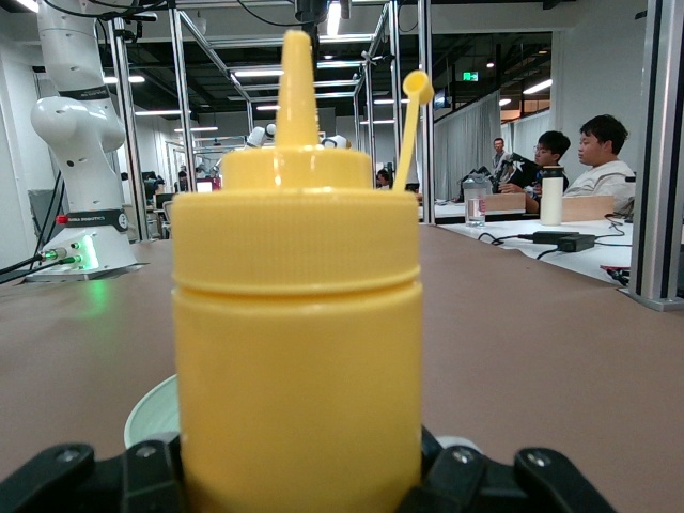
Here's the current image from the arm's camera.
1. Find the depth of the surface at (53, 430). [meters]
about 0.321 m
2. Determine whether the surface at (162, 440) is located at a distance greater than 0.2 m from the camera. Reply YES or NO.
NO
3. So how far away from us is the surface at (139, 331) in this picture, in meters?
about 0.545 m
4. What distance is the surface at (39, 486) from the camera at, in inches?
about 3.6 in
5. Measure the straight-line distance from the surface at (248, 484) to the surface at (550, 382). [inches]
about 13.4 in
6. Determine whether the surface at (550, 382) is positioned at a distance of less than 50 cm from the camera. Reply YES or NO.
YES
